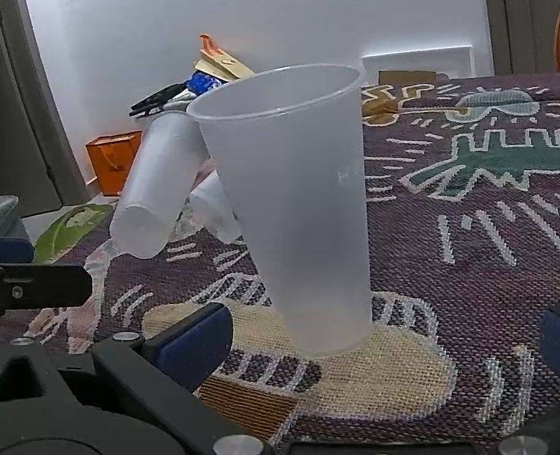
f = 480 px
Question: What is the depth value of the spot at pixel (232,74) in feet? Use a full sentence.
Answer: The distance from the camera to the spot at pixel (232,74) comes out to 6.7 ft.

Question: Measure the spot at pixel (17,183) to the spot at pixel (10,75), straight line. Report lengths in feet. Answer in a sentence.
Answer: A string stretched from the spot at pixel (17,183) to the spot at pixel (10,75) would measure 2.4 ft.

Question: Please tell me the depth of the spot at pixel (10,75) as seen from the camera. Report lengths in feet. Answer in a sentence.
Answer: The z-distance from the camera to the spot at pixel (10,75) is 8.3 ft.

